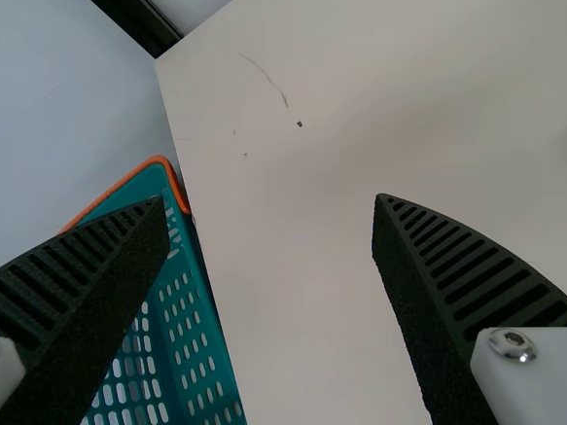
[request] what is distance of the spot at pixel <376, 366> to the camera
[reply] 24.2 cm.
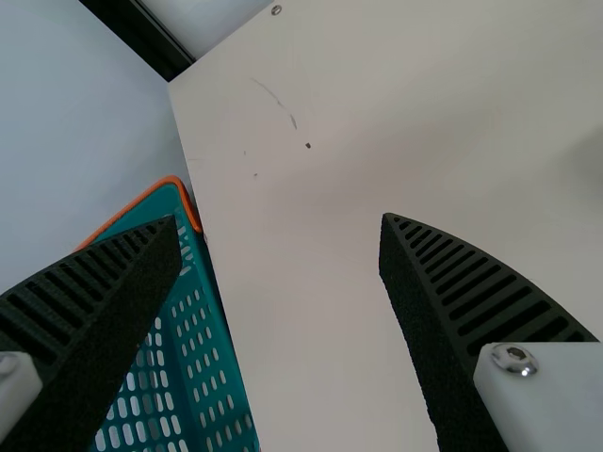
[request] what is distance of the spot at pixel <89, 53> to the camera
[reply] 46.3 cm.
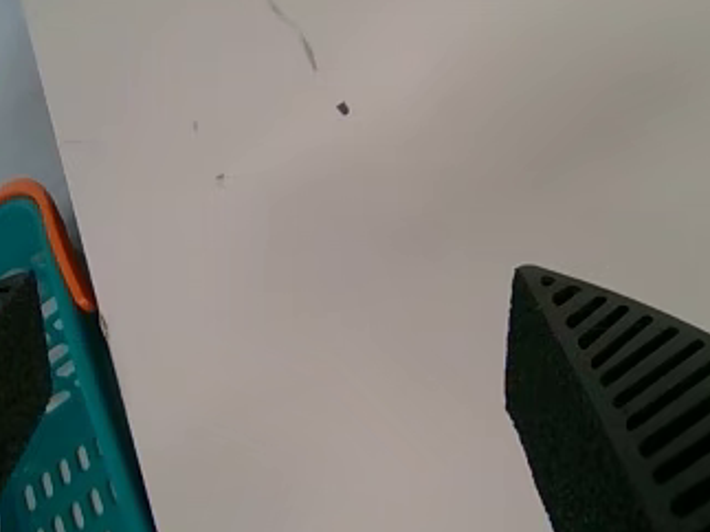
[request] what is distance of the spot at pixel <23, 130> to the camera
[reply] 63.1 cm.
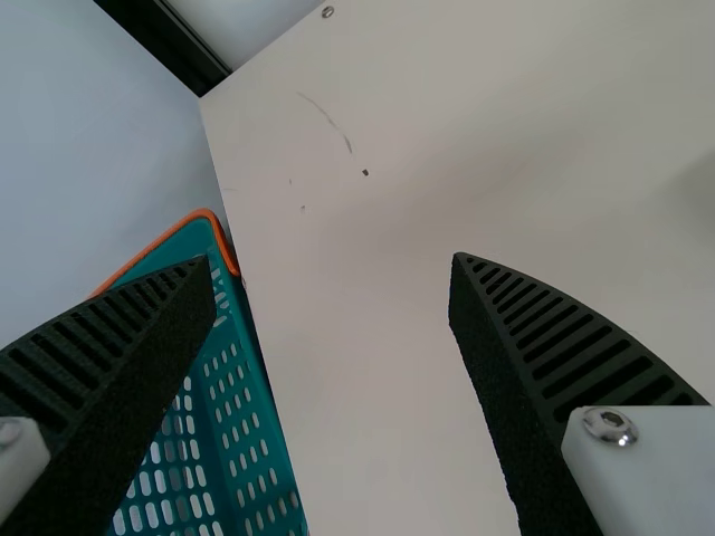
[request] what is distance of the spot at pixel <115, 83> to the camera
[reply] 48.2 cm.
